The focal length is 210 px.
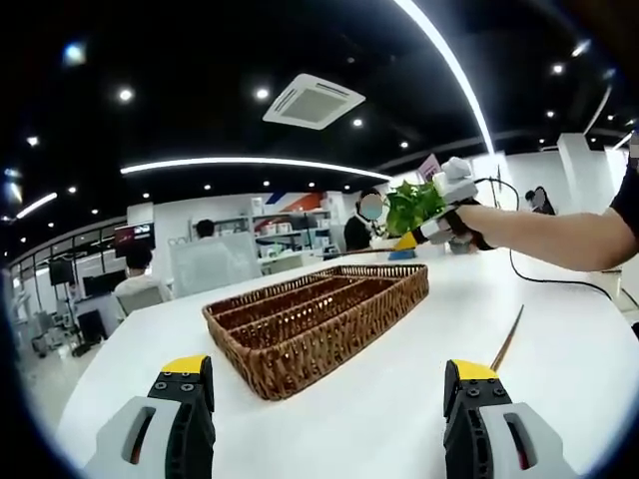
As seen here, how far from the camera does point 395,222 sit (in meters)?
0.761

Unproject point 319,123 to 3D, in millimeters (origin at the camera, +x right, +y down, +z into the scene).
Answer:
(-126, -1616, 2169)

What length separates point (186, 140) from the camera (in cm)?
201.3

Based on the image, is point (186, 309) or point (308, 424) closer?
point (308, 424)

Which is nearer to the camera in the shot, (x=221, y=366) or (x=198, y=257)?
(x=221, y=366)

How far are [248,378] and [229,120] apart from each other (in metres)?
2.812

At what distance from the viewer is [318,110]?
6.296 feet

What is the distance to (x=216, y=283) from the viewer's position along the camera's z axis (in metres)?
0.898

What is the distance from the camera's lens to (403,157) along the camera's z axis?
12.815ft

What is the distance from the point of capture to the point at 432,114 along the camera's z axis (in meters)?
2.387

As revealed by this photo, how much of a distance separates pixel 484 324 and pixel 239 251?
3.417ft

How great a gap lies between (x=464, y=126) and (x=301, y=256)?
3.590 m

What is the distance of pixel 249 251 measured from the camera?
1030mm

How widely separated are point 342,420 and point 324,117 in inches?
103.44

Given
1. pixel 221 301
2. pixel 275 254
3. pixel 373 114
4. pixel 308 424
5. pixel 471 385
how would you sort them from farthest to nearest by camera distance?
pixel 275 254 → pixel 373 114 → pixel 221 301 → pixel 308 424 → pixel 471 385

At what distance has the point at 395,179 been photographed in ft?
15.343

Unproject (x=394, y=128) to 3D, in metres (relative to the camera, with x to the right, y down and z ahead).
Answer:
(1.036, -2.081, 2.823)

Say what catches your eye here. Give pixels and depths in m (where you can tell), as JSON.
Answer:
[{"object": "slim wood-coloured utensil", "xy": [508, 340]}, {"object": "brown wicker tray", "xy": [320, 317]}, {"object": "white table", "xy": [399, 398], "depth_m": 0.127}]
